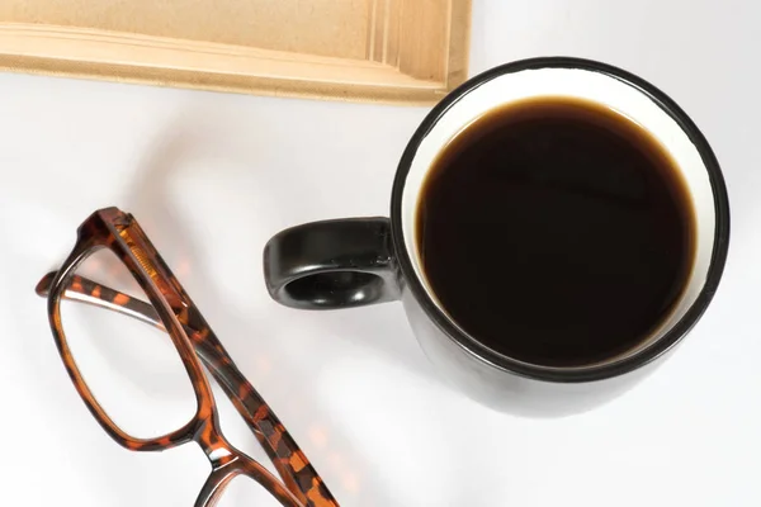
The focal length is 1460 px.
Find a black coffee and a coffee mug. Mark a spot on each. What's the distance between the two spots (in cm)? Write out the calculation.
Black coffee: pixel (556, 232), depth ≈ 39.0 cm
Coffee mug: pixel (428, 312), depth ≈ 35.4 cm
Difference in the image plane ≈ 4.1 cm
Depth difference = 39.0 - 35.4 = 3.6 cm
Total distance = √(difference in the image plane² + depth difference²) = √(4.1² + 3.6²) = 5.5 cm
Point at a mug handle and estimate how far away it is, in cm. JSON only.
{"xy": [332, 264], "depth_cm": 36.8}
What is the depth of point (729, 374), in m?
0.425
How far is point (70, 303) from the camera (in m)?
0.450
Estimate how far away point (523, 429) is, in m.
0.426
